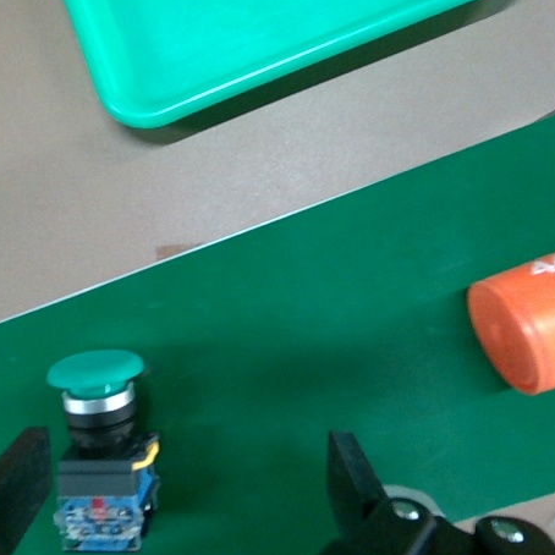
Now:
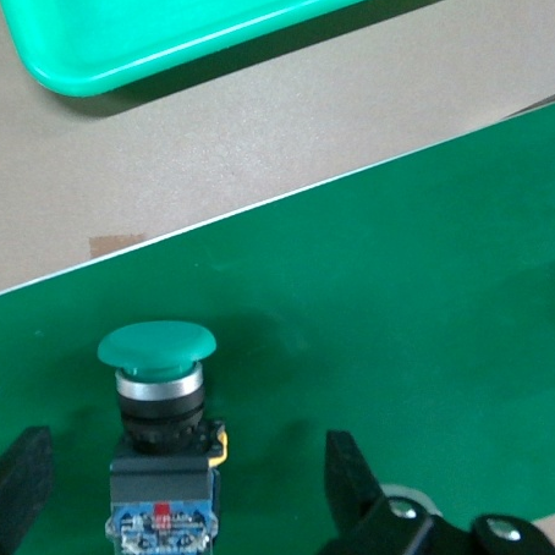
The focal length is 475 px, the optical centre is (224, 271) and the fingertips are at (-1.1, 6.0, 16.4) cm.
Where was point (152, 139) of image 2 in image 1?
[208, 161]
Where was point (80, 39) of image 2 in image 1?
[146, 81]
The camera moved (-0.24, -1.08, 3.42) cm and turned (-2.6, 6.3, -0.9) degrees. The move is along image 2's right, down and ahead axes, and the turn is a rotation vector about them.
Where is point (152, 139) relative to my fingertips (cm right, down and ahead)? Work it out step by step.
Match in image 1: (208, 161)
Lens distortion: small
Corrected for the turn = (208, 161) rotated by (2.6, -6.3, 0.9) degrees = (157, 136)
Disparity in x = 157 - 152 = 5 px, too small to triangulate
Depth by eye ≈ 24.0 cm
Right of the camera = (x - centre x) · depth / focal length = (152 - 224) · 24.0 / 475 = -3.6 cm
Down from the camera = (y - centre y) · depth / focal length = (139 - 271) · 24.0 / 475 = -6.7 cm
From the fingertips = (right, down, depth) - fingertips = (-3.6, -6.7, 24.0) - (-1.1, 6.0, 16.4) = (-2.5, -12.7, 7.6) cm
Between the fingers? no
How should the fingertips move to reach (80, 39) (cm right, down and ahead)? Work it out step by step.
Match in image 1: (146, 81)
Lens distortion: small, but the point shifts too little to triangulate reliably
Depth by eye ≈ 23.5 cm
Right of the camera = (x - centre x) · depth / focal length = (80 - 224) · 23.5 / 475 = -7.1 cm
Down from the camera = (y - centre y) · depth / focal length = (39 - 271) · 23.5 / 475 = -11.5 cm
From the fingertips = (right, down, depth) - fingertips = (-7.1, -11.5, 23.5) - (-1.1, 6.0, 16.4) = (-6.0, -17.5, 7.1) cm
Between the fingers? no
